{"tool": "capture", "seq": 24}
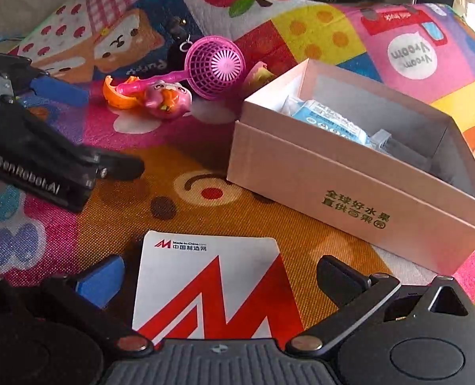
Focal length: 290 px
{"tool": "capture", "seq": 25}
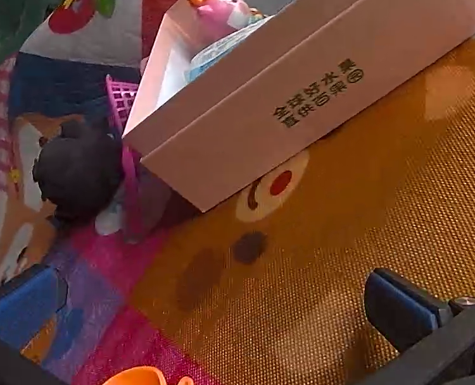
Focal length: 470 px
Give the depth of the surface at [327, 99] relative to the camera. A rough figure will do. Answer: 227 millimeters
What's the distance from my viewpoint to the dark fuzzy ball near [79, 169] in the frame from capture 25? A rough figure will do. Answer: 363 millimeters
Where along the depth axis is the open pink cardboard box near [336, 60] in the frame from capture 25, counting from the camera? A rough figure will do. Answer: 213 millimeters
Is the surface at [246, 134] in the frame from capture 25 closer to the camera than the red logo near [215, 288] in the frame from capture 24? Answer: No
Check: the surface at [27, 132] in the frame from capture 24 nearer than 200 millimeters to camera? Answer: Yes
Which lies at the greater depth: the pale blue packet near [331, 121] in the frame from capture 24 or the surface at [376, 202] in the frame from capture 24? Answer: The pale blue packet near [331, 121] in the frame from capture 24
